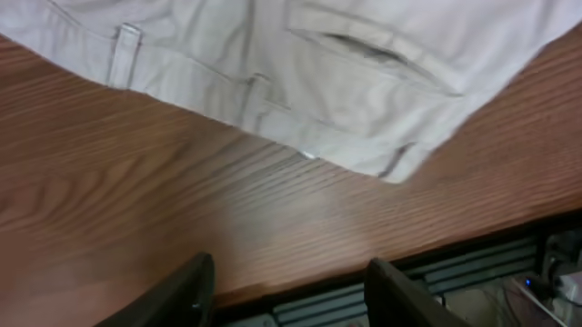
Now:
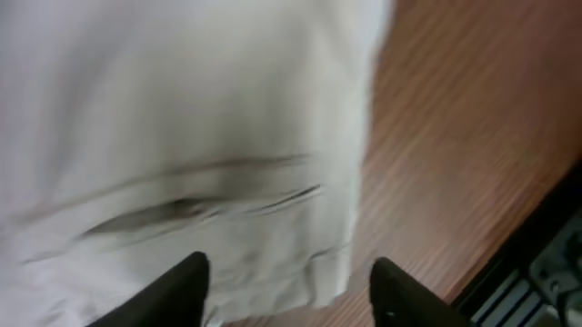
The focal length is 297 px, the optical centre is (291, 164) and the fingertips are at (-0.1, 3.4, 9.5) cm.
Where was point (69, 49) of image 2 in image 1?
out of view
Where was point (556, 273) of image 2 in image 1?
[560, 252]
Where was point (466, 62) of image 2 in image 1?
out of view
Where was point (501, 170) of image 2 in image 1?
[576, 169]
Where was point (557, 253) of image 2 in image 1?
[571, 240]
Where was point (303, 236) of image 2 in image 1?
[425, 123]
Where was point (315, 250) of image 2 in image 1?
[420, 138]
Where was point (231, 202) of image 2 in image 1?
[411, 72]
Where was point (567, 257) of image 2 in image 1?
[574, 247]
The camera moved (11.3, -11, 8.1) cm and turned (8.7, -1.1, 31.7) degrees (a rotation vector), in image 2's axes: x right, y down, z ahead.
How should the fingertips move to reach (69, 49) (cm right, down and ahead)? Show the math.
Match in image 1: out of view, so can't triangulate
Depth by eye ≈ 14.6 cm
Right of the camera ≈ -11.1 cm
Down from the camera ≈ -5.7 cm
From the fingertips = (right, down, depth) - fingertips = (-11.1, -5.7, 14.6) - (-0.1, 3.4, 9.5) = (-11.0, -9.1, 5.1) cm
Between the fingers? no
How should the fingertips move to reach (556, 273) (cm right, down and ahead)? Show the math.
Match in image 1: (560, 252)
Lens distortion: small
Corrected for the turn = (560, 252) rotated by (-8.7, 1.1, -31.7) degrees = (594, 137)
Parallax in y = 137 - 273 = -136 px
Pixels from centre = 137 - 164 = -27 px
Depth = (focal length × move down - pixels from centre × move ahead) / parallax = (297 × (-11) - (-27) × 8.1) / (-136) = (-3267 - (-218.7)) / (-136) = -3048.3 / (-136) = 22.4 cm
Right of the camera ≈ 20.3 cm
Down from the camera ≈ 8.4 cm
From the fingertips = (right, down, depth) - fingertips = (20.3, 8.4, 22.4) - (-0.1, 3.4, 9.5) = (20.4, 5.0, 12.9) cm
Between the fingers? no
